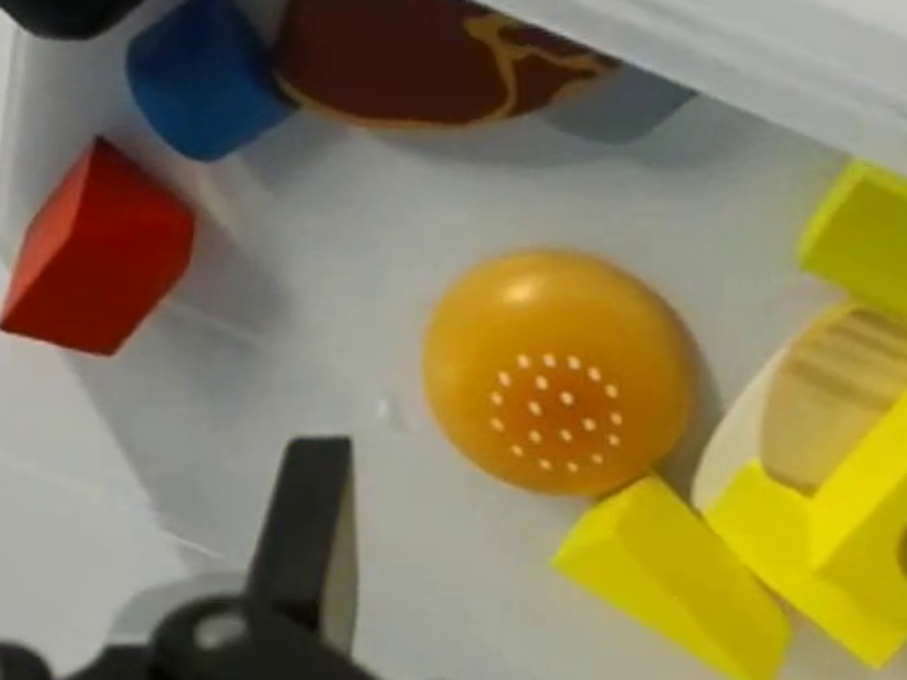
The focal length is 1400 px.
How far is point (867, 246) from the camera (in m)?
0.316
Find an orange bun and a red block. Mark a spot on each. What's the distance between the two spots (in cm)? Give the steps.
Orange bun: at (555, 372), depth: about 35.1 cm
Red block: at (102, 248), depth: about 34.1 cm
Offset across the image: about 11.5 cm
Depth offset = 35.1 - 34.1 = 1.0 cm
Total distance = sqrt(offset across the image^2 + depth offset^2) = sqrt(11.5^2 + 1.0^2) = 11.5 cm
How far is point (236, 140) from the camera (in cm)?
34.2
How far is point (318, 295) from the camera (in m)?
0.382
